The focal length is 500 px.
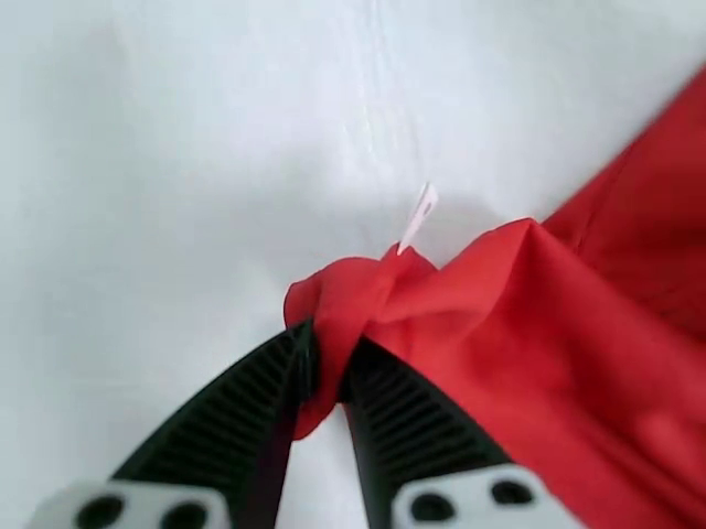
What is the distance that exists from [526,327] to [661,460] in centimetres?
5.8

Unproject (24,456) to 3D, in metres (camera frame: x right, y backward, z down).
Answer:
(-0.139, -0.220, 0.087)

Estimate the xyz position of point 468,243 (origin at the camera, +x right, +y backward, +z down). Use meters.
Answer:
(0.044, -0.175, -0.005)

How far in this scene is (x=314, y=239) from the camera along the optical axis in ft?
0.611

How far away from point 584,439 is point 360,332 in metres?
0.095

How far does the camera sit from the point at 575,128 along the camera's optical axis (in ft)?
0.535

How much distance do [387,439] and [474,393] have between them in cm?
8.3

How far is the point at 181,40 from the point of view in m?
0.179

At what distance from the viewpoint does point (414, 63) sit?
0.552 feet

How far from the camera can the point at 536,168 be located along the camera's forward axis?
16.7 centimetres

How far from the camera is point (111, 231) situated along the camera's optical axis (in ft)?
0.642

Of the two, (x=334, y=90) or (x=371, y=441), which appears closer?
(x=371, y=441)

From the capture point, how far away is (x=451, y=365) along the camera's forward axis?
0.163 m

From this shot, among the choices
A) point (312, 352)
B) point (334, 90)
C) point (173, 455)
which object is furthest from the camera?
point (334, 90)

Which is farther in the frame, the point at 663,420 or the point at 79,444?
the point at 79,444

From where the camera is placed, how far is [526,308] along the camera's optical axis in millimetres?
162

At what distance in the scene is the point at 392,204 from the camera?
7.10 inches

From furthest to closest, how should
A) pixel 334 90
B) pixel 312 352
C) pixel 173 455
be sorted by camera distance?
1. pixel 334 90
2. pixel 312 352
3. pixel 173 455

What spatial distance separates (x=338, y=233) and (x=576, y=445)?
0.108 metres

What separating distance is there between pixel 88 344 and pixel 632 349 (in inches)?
7.82

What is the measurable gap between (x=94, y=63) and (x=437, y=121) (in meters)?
0.127

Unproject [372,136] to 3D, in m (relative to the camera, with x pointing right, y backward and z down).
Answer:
(0.011, -0.177, -0.043)

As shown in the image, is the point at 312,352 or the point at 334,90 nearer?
the point at 312,352
